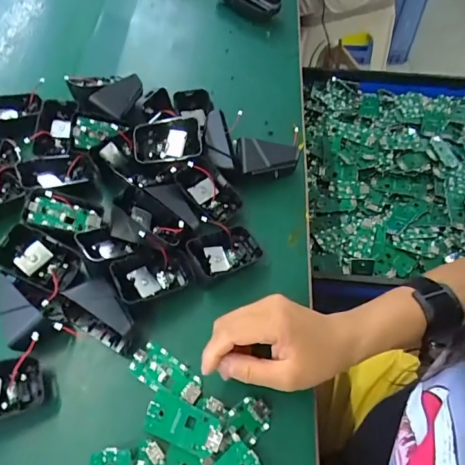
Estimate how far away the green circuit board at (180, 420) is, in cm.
31.7
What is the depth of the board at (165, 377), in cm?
34.3
